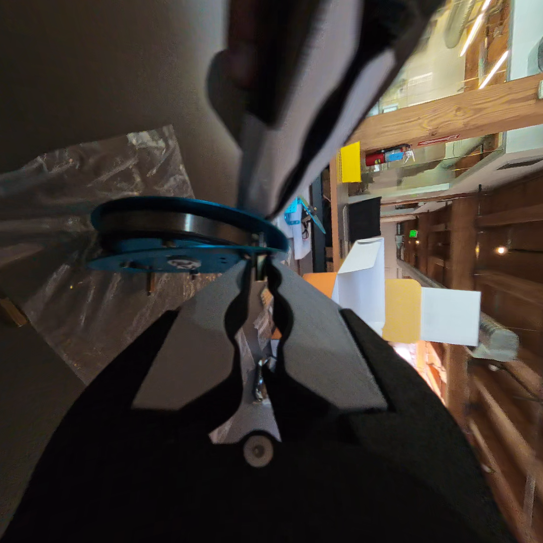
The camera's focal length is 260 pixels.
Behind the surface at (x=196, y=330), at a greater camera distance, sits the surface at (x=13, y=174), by 45 millimeters.
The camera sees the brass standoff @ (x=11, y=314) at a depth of 120 millimeters.
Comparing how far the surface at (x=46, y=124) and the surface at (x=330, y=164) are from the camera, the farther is the surface at (x=330, y=164).
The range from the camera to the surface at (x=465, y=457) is 54 millimeters.
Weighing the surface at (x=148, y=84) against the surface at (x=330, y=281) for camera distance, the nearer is the surface at (x=148, y=84).
